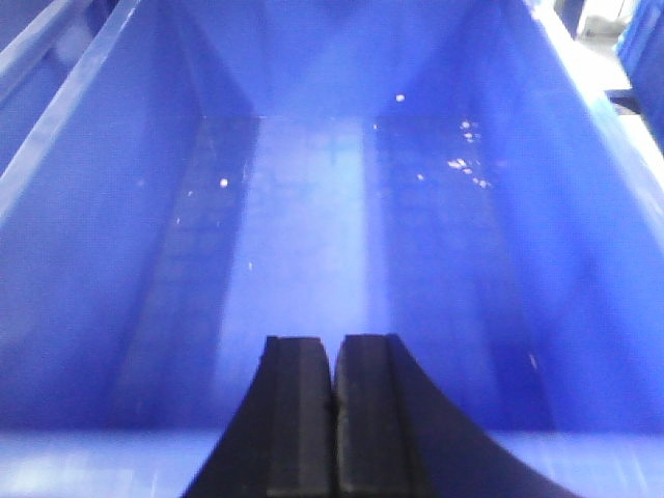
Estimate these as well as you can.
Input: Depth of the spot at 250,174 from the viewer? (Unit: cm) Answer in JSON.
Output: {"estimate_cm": 54.1}
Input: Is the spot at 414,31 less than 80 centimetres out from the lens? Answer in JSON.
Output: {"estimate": true}
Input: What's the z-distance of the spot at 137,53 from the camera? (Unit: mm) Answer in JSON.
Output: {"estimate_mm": 433}
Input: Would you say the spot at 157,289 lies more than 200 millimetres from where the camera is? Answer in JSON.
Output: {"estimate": true}
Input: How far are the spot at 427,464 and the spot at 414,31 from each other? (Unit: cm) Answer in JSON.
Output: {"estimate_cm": 52.9}
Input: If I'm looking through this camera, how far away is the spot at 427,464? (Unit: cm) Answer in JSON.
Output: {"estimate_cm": 6.9}
